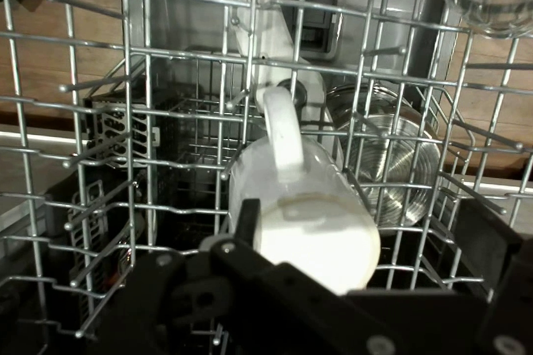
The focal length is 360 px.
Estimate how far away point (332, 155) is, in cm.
33.2
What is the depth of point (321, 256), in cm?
16.6
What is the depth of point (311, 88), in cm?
30.5
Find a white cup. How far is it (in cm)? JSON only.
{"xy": [316, 230], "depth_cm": 16.5}
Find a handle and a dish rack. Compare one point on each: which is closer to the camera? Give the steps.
Handle: at (281, 117), depth ≈ 17.9 cm
Dish rack: at (213, 115), depth ≈ 29.6 cm
Depths: 17.9 < 29.6
Closer to the camera: handle
